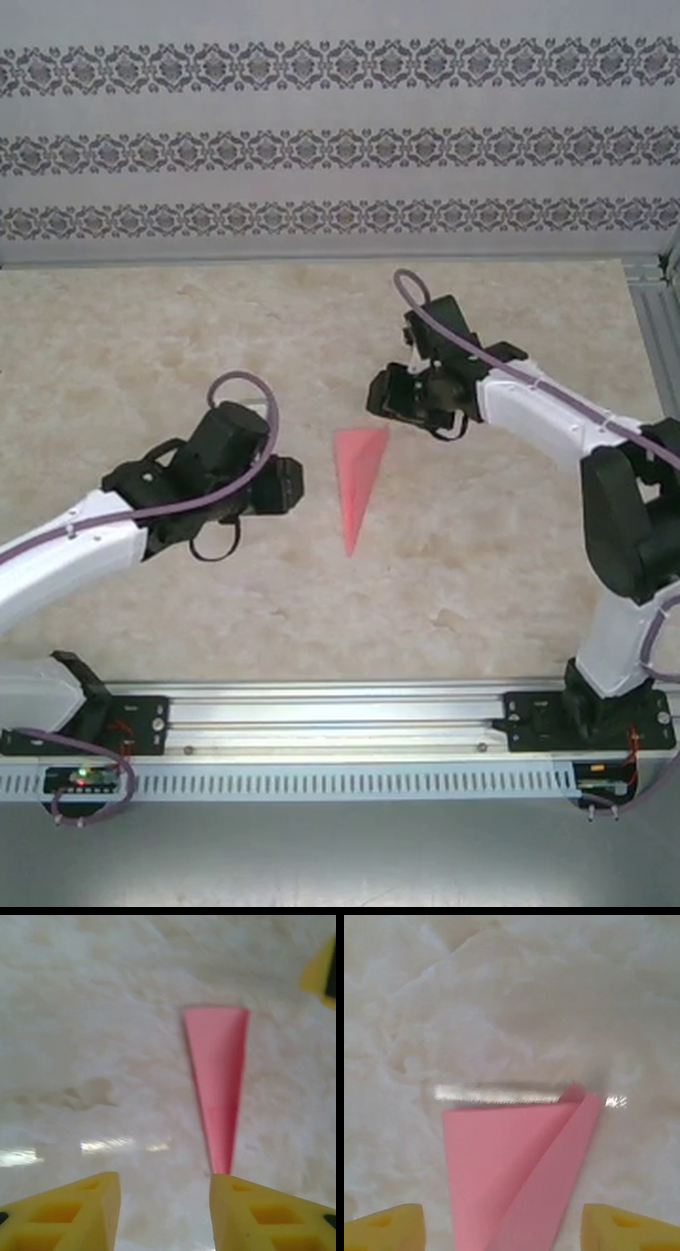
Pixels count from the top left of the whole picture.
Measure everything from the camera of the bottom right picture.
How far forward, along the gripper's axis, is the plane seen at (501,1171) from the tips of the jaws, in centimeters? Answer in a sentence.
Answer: The gripper's remaining advance to be level with the plane seen at (501,1171) is 8.4 cm.
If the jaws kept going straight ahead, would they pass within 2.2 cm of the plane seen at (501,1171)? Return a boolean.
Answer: False
